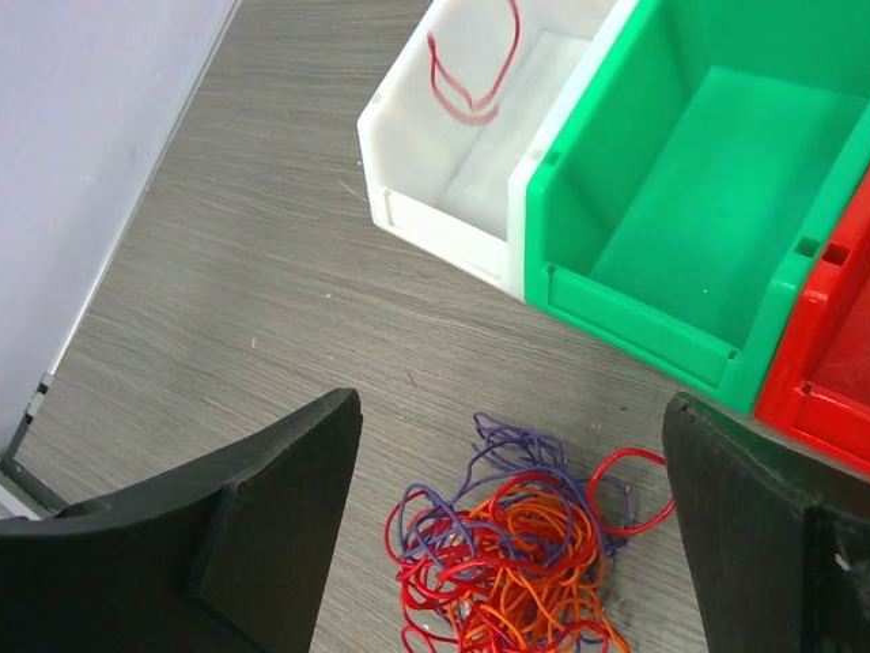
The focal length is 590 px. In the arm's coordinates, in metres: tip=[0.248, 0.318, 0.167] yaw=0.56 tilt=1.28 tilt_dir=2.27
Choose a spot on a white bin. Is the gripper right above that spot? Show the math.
White bin: pixel (412, 204)
Going straight down, the gripper lands at: (649, 478)
Offset right in the image ≈ -0.107 m
Offset up in the image ≈ 0.151 m
Image right, in the arm's axes = (cos(yaw), sin(yaw)) = (cos(0.56), sin(0.56)) = (0.847, 0.531)
Image up, in the arm's axes = (-sin(yaw), cos(yaw)) = (-0.531, 0.847)
Move = offset right × image right + offset up × image up = -0.107 × (0.847, 0.531) + 0.151 × (-0.531, 0.847) = (-0.171, 0.071) m
Target = tip + move = (0.248, 0.318) + (-0.171, 0.071) = (0.077, 0.389) m
Distance to move = √((-0.171)² + 0.071²) = 0.185 m
Lined up (within 0.02 m)? 0.185 ≥ 0.02, so no
